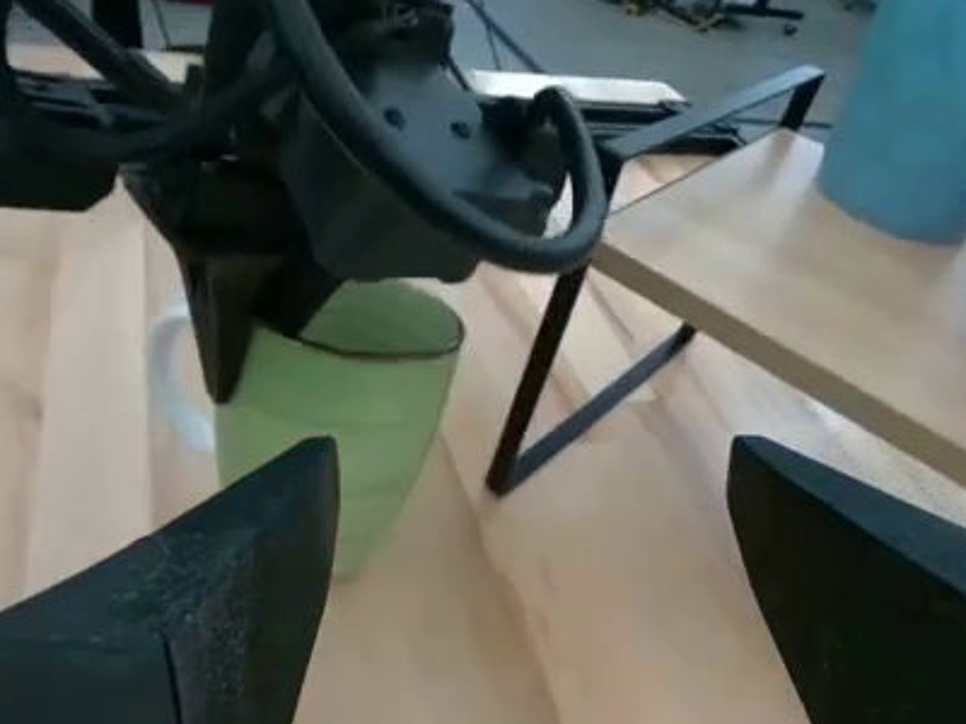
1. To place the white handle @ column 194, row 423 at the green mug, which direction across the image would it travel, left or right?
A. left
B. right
B
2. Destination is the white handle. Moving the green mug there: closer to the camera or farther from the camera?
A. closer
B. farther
B
